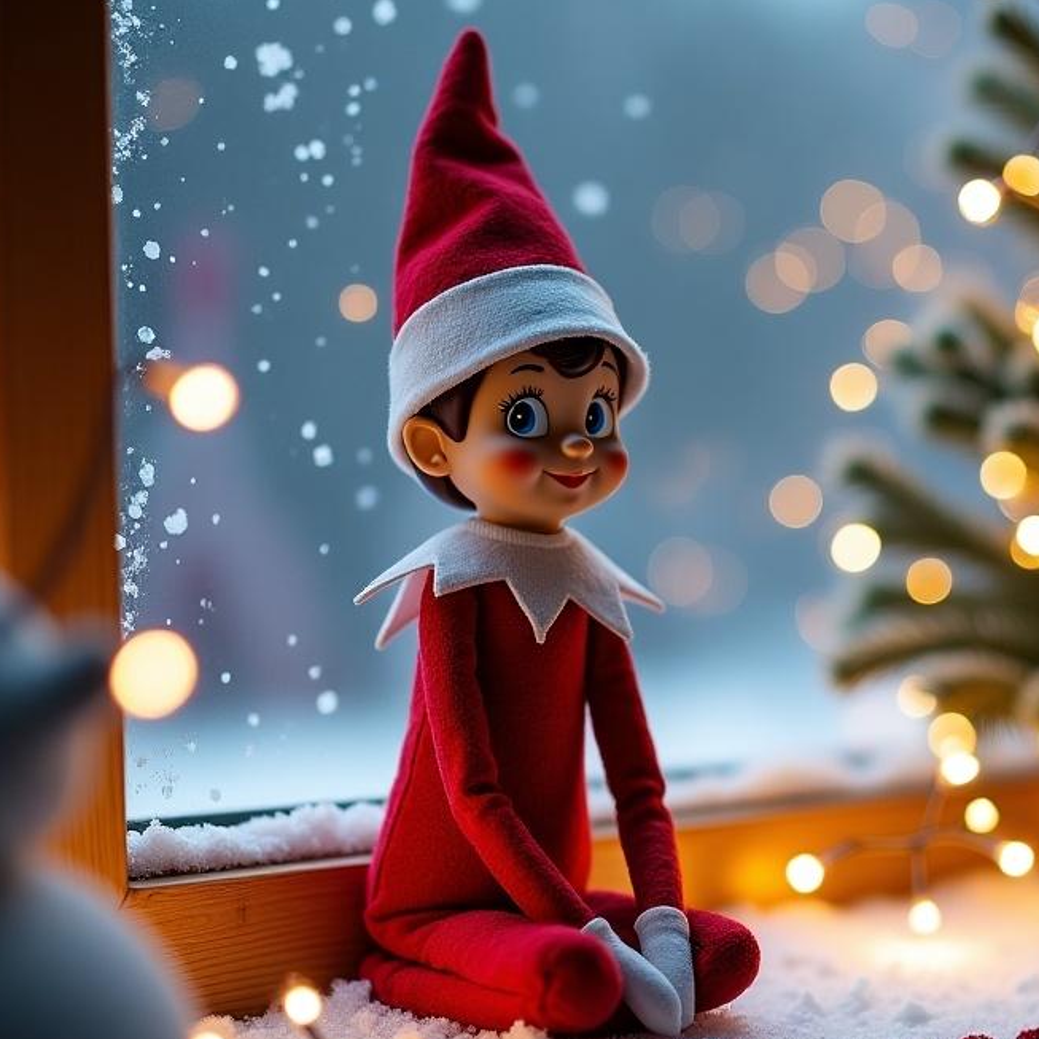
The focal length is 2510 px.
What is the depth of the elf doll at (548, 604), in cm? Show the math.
Edge pixels: (479, 30), (491, 1028)
Real size ≈ 18.6 cm
Size in the image = sqrt((491 - 479)^2 + (1028 - 30)^2) = 998 px
Depth = focal length * real size / size in the image = 2510 * 18.6 / 998 = 46.8 cm
